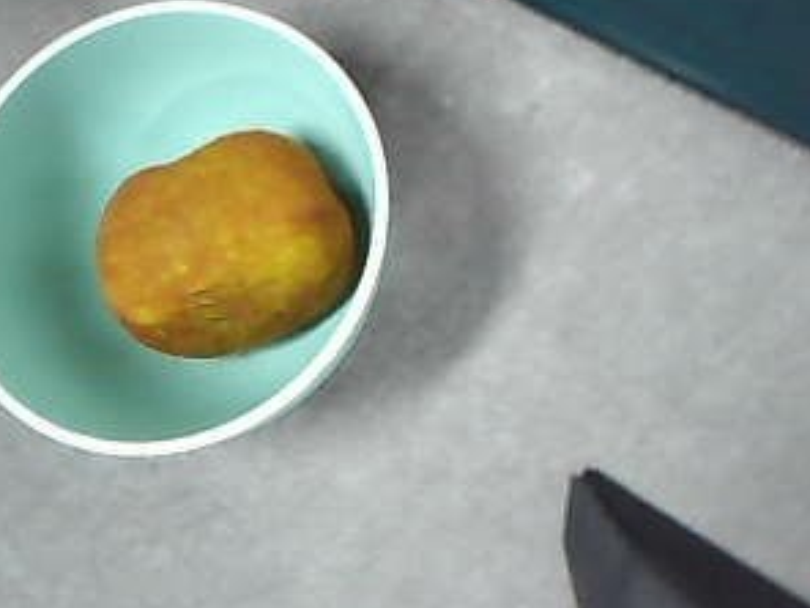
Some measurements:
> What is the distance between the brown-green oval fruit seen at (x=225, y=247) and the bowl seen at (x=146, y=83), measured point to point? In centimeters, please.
6.9
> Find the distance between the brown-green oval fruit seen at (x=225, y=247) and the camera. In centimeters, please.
29.9
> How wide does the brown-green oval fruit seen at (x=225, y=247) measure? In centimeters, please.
6.3
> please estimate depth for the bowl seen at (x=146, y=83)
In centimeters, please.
34.6
